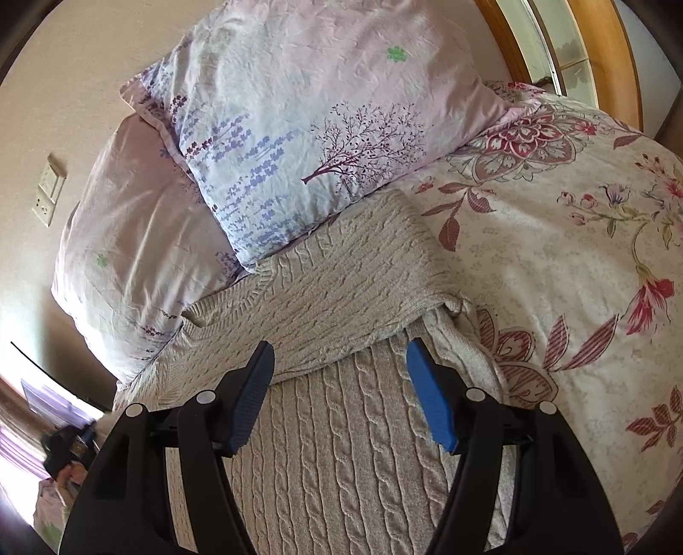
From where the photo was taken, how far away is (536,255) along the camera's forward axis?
13.8 cm

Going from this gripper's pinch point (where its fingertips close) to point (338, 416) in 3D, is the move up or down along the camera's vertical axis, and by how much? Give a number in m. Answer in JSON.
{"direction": "down", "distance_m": 0.052}

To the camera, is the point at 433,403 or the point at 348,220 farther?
the point at 348,220

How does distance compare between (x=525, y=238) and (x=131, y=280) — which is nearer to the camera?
(x=525, y=238)

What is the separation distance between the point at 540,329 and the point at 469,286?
5.8 cm

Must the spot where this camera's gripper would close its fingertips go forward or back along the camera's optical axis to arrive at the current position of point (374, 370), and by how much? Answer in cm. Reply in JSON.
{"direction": "forward", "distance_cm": 3.1}

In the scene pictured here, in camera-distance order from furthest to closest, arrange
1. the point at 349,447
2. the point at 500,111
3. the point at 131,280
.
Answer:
the point at 131,280 → the point at 500,111 → the point at 349,447

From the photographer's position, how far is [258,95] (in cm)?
23.3

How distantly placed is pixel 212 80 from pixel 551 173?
0.391 m

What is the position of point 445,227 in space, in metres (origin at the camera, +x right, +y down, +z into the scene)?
(0.088, -0.043, 0.206)

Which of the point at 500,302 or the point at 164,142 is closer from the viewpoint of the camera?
the point at 500,302

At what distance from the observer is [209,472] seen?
0.044 meters

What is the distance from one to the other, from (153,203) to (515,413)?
0.434m

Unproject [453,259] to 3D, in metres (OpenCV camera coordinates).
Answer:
(0.083, -0.014, 0.182)

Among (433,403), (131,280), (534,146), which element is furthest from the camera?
(131,280)

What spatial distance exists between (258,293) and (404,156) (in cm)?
23.0

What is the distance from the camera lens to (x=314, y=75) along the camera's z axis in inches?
8.48

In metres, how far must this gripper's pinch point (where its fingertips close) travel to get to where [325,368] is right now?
0.062

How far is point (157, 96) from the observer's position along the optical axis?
0.828 ft

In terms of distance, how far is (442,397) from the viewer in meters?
0.075

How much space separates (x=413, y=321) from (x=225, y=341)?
0.750ft

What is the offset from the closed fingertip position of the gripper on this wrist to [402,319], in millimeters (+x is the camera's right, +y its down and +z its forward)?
(38, -10, 35)

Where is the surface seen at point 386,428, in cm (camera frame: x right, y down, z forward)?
(2.6, 8.5, 12.8)

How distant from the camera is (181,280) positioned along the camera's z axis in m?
0.345

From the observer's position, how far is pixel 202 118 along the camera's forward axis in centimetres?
25.6

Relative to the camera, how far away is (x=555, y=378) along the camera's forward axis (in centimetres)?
9.2

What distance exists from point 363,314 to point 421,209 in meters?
0.121
